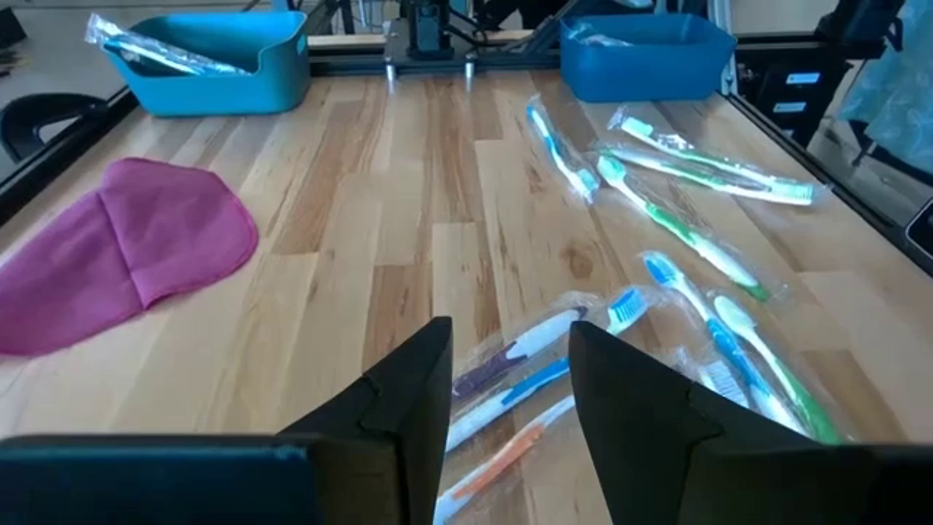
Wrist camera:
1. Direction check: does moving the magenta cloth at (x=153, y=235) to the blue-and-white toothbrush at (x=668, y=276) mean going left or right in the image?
Right.
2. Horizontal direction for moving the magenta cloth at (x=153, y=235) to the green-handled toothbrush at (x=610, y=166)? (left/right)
Right.
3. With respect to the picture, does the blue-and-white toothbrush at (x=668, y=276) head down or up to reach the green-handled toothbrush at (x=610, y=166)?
Up.
